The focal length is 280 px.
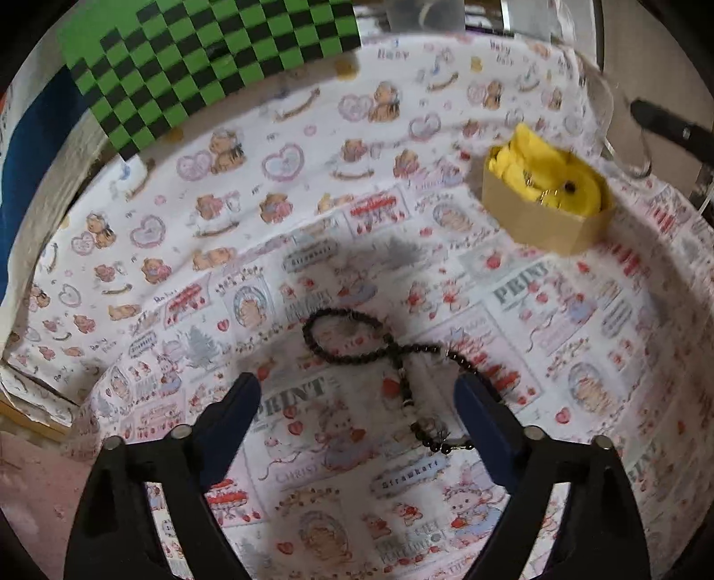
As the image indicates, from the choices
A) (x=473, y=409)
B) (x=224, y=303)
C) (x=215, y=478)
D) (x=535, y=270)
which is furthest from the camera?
(x=224, y=303)

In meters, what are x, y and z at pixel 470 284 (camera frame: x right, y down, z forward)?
(0.077, -0.011, 0.175)

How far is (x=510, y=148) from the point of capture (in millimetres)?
202

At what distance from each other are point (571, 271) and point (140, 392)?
380mm

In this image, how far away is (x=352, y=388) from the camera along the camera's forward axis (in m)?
0.154

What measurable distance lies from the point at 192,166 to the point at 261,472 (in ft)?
0.707

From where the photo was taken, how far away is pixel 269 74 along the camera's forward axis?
0.391ft

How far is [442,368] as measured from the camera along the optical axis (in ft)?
0.492

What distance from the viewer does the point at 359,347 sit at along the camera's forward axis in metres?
0.167

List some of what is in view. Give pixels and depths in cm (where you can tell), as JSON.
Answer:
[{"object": "small cardboard box", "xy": [535, 223], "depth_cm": 16.5}, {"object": "black beaded necklace", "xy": [394, 350]}]

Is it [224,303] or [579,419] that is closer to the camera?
[579,419]

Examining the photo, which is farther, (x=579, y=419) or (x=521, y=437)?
(x=579, y=419)

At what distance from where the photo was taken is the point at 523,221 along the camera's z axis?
6.76 inches

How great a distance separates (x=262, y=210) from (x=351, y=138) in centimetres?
10.1

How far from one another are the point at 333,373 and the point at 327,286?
67mm

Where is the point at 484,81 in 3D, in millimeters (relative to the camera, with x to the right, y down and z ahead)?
(127, -218, 184)

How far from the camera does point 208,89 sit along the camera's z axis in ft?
0.357

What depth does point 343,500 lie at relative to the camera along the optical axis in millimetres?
117
